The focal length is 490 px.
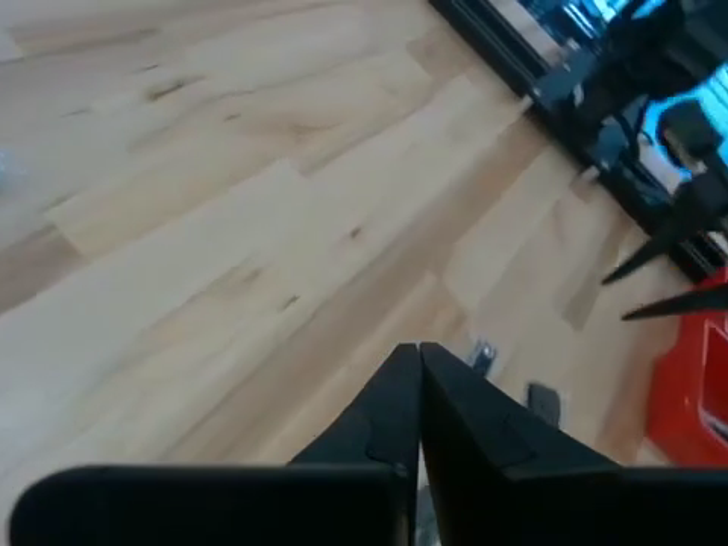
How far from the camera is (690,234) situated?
0.291m

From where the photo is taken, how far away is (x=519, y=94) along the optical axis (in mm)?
555

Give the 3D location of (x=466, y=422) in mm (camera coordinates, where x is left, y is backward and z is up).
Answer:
(-14, -68, -21)

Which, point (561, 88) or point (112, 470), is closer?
point (112, 470)

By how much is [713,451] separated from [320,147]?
0.376 meters

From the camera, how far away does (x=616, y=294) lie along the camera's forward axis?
0.466 metres

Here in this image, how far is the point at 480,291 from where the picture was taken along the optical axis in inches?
15.08

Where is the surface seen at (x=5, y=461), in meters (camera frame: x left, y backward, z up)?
(0.150, -0.208, -0.079)

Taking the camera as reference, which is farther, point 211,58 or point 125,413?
point 211,58

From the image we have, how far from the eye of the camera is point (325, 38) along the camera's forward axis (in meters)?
0.441

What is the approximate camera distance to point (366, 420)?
0.067 m

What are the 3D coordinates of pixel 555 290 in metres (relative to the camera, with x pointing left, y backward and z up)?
(-0.169, -0.427, -0.015)

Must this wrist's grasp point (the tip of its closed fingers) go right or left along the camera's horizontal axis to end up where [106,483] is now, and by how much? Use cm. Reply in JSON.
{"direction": "left", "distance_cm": 3.1}

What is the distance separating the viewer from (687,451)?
0.375 m

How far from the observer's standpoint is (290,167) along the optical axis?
353 millimetres

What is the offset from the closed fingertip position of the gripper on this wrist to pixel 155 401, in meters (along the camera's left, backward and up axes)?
(0.116, -0.135, -0.043)

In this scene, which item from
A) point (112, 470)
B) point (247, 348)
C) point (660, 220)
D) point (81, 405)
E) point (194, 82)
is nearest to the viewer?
point (112, 470)

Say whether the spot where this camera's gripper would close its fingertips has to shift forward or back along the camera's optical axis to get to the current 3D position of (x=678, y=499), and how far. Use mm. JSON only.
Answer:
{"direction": "back", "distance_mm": 75}

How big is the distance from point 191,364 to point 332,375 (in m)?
0.080

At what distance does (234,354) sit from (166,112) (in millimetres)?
169

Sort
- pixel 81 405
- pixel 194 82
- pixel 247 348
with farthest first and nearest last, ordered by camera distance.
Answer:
pixel 194 82, pixel 247 348, pixel 81 405

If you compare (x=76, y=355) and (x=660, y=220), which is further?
(x=660, y=220)

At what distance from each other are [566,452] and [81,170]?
0.984 feet

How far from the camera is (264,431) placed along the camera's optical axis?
0.261 m

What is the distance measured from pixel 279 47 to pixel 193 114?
0.116 meters

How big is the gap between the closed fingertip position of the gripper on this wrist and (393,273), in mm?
244

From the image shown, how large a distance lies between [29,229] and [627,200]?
556mm
